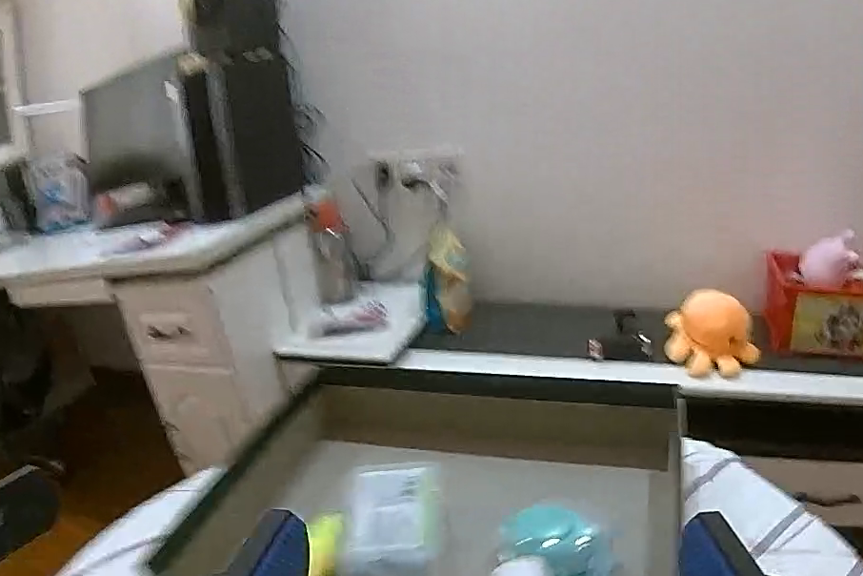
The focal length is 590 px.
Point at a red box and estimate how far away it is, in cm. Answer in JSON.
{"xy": [853, 322], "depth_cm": 106.3}
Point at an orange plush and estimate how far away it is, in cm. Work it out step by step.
Pixel: (711, 327)
Endpoints: (711, 367), (713, 289)
Size in pixels = sqrt((713 - 711)^2 + (367 - 289)^2) = 78 px
True size: about 15.2 cm
Distance from the camera = focal length * true size / size in pixels = 590 * 15.2 / 78 = 115.0 cm
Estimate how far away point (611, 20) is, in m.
1.111
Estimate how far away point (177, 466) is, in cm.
163.8
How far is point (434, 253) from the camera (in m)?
1.311
